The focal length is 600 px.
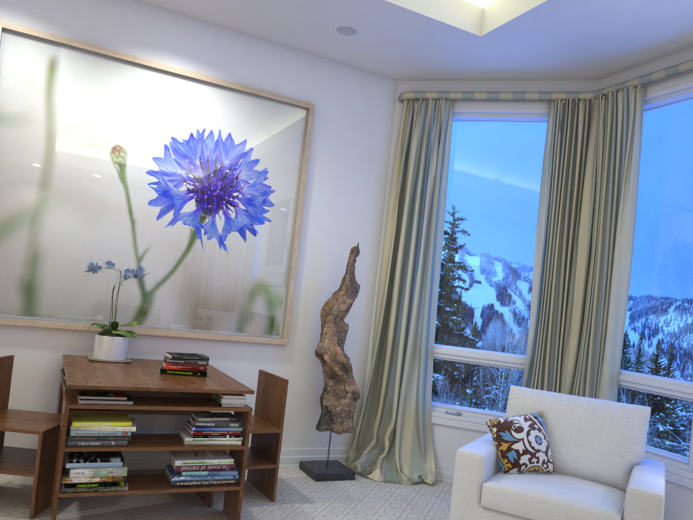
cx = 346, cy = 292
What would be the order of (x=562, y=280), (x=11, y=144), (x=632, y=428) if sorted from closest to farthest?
(x=632, y=428), (x=11, y=144), (x=562, y=280)

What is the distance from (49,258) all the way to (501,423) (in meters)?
2.36

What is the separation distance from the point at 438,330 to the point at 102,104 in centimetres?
234

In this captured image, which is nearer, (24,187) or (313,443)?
(24,187)

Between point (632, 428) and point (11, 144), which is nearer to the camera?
point (632, 428)

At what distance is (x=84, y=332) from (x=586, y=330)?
8.96 feet

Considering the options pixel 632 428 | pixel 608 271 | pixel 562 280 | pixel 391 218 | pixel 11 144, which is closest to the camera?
pixel 632 428

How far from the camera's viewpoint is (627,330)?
10.8 ft

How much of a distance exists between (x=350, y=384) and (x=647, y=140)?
7.06 feet

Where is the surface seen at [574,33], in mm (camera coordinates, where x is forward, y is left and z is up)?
(3025, -1153, 1305)

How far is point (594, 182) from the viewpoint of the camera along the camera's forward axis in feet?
11.3

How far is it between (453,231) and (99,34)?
90.7 inches

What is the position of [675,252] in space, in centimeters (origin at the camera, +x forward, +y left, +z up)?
(309, -169, 21)

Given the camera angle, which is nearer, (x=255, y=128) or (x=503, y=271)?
(x=255, y=128)

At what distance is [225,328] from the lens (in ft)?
11.3

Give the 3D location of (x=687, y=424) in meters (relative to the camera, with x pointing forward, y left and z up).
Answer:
(2.87, -1.63, -0.64)

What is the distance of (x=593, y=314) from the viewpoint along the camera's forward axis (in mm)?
3347

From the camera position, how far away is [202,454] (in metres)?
2.61

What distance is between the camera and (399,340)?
3.73 m

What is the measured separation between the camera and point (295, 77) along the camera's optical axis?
360cm

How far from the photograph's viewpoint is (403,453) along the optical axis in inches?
145

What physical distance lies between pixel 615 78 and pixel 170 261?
274cm

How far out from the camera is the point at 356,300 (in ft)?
12.6
